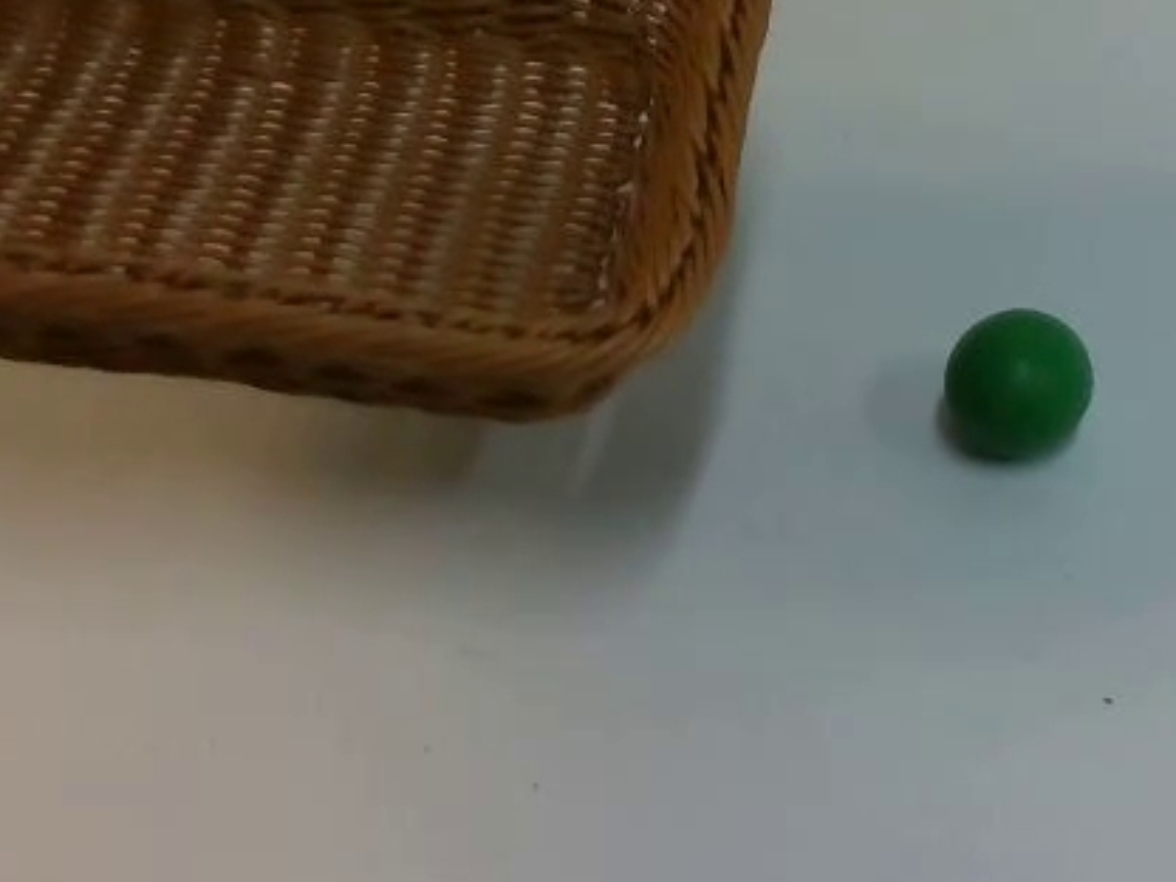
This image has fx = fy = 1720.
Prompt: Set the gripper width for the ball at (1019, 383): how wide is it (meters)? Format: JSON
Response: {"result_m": 0.042}

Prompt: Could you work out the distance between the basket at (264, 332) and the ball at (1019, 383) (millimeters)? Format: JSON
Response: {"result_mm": 209}

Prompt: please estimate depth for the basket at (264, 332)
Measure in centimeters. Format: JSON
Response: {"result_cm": 43.6}

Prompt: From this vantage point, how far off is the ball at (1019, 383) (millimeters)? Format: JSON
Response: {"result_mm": 496}

